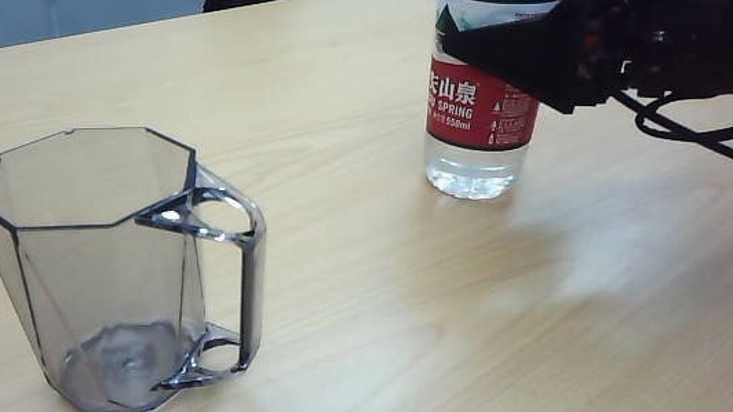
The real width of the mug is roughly 3.8 inches.
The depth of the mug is 8.8 inches.
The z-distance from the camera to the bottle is 14.7 inches.
